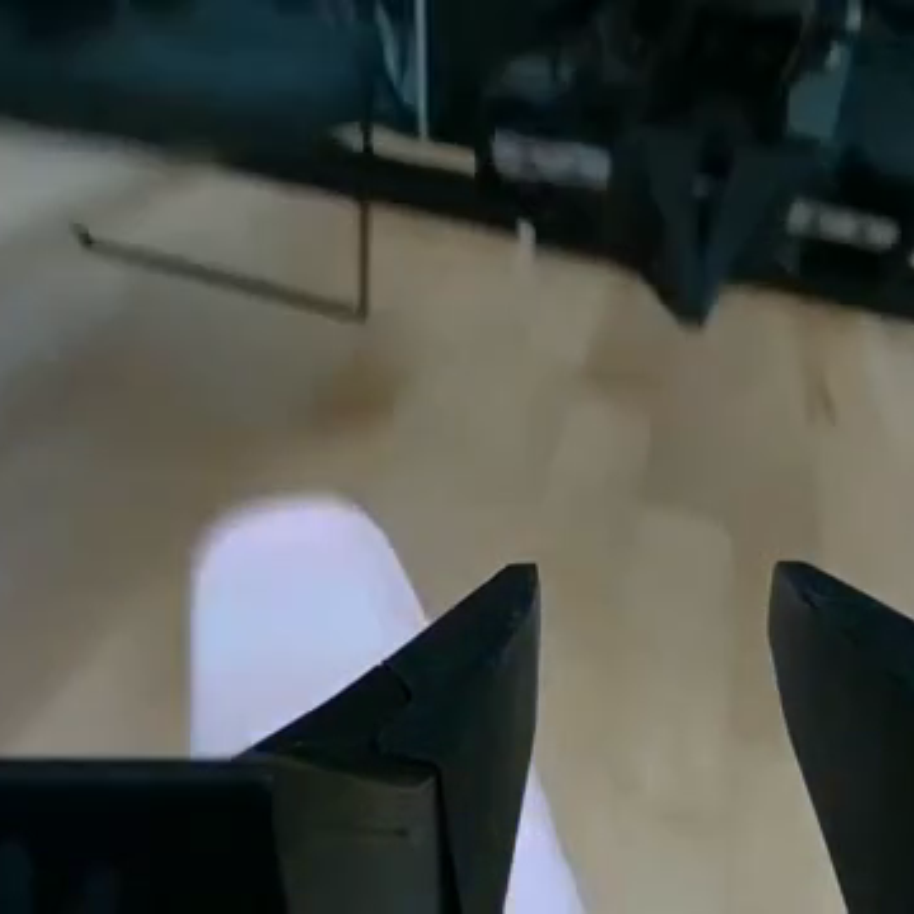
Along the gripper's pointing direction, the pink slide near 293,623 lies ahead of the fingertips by 6 inches.
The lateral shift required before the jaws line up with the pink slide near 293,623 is 4 inches to the left.
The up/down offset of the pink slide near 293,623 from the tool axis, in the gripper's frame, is 4 inches down.
